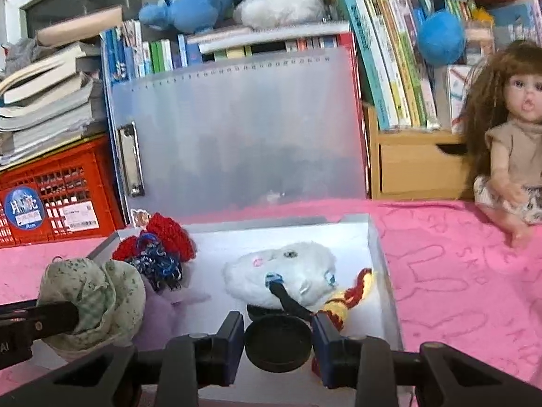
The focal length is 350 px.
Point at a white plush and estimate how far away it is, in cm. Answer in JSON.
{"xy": [306, 265], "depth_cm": 25.5}
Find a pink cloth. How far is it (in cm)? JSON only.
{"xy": [469, 293], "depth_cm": 26.2}
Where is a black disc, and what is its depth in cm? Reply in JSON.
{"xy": [277, 341], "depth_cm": 13.6}
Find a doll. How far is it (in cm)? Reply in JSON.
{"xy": [526, 124], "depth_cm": 32.4}
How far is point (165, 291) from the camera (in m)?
0.310
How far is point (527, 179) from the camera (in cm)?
34.0
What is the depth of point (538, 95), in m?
0.298
